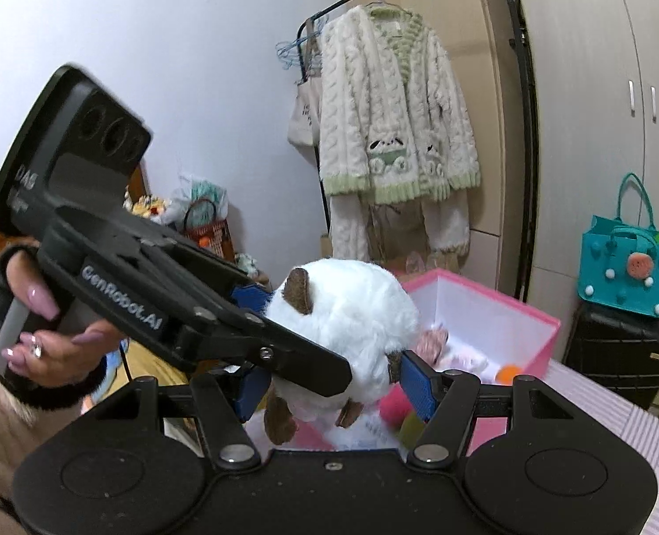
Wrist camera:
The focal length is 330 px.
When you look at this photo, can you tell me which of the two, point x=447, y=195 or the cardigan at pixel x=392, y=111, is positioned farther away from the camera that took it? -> From the camera's viewpoint, the farther of point x=447, y=195 and the cardigan at pixel x=392, y=111 is point x=447, y=195.
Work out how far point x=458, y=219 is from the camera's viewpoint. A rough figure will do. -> Seen from the camera, point x=458, y=219 lies at a depth of 116cm.
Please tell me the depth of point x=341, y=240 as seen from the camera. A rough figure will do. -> The range from the camera to point x=341, y=240 is 100cm.
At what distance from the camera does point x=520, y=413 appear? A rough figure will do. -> The camera is separated from point x=520, y=413 by 7cm.
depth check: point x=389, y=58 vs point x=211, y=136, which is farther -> Of point x=389, y=58 and point x=211, y=136, the camera is farther from point x=211, y=136.
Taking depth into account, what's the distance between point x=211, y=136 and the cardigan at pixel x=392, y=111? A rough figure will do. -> Taking depth into account, point x=211, y=136 and the cardigan at pixel x=392, y=111 are 74cm apart.
